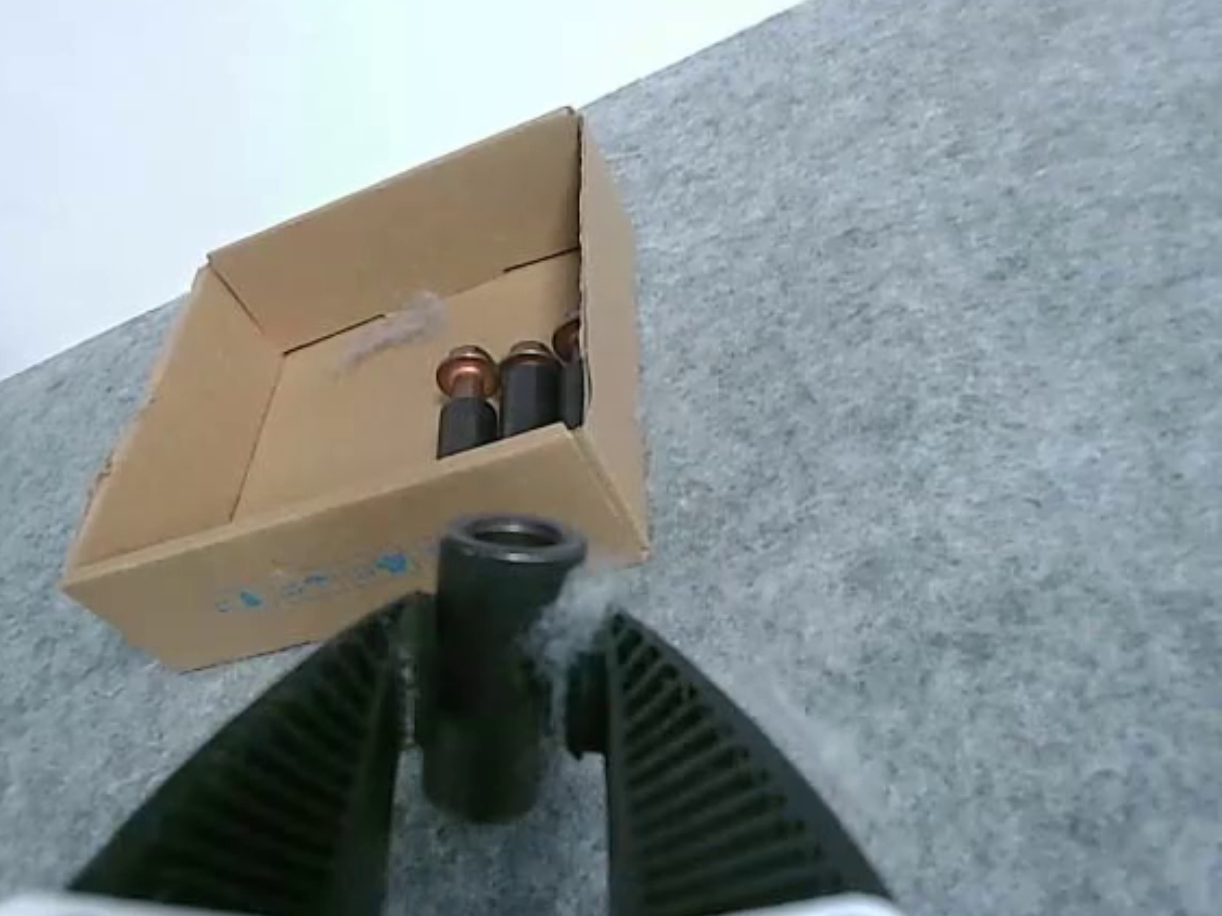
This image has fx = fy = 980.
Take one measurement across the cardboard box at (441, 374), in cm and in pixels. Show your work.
Actual span: about 15.6 cm
Edges: (112, 457), (634, 326)
Span in the image = sqrt((634 - 112)^2 + (457 - 326)^2) = 538 px
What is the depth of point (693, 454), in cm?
25.3
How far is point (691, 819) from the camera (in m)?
0.093
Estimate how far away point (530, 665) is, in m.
0.124
